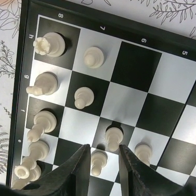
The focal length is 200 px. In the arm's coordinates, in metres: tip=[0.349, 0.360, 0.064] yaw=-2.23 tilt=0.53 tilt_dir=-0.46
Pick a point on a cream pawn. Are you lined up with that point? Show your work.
Cream pawn: pixel (99, 162)
Going straight down, the gripper lands at: (106, 136)
Gap right in the image: about -0.007 m
Gap up in the image: about -0.026 m
Image right, in the arm's axes = (cos(yaw), sin(yaw)) = (cos(-2.23), sin(-2.23)) = (-0.612, -0.790)
Image up, in the arm's axes = (-sin(yaw), cos(yaw)) = (0.790, -0.612)
Move = gap right * image right + gap up * image up = -0.007 * (-0.612, -0.790) + (-0.026) * (0.790, -0.612) = (-0.016, 0.021) m
Goal = tip + move = (0.349, 0.360) + (-0.016, 0.021) = (0.333, 0.381) m
Distance to move = sqrt((-0.016)^2 + 0.021^2) = 0.026 m
Lined up (within 0.02 m)? 0.026 >= 0.02, so no
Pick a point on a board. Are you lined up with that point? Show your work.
Board: pixel (23, 75)
Going straight down, the gripper lands at: (106, 136)
Gap right in the image: about -0.071 m
Gap up in the image: about 0.050 m
Image right, in the arm's axes = (cos(yaw), sin(yaw)) = (cos(-2.23), sin(-2.23)) = (-0.612, -0.790)
Image up, in the arm's axes = (-sin(yaw), cos(yaw)) = (0.790, -0.612)
Move = gap right * image right + gap up * image up = -0.071 * (-0.612, -0.790) + 0.050 * (0.790, -0.612) = (0.083, 0.025) m
Goal = tip + move = (0.349, 0.360) + (0.083, 0.025) = (0.432, 0.385) m
Distance to move = sqrt(0.083^2 + 0.025^2) = 0.087 m
Lined up (within 0.02 m)? 0.087 >= 0.02, so no
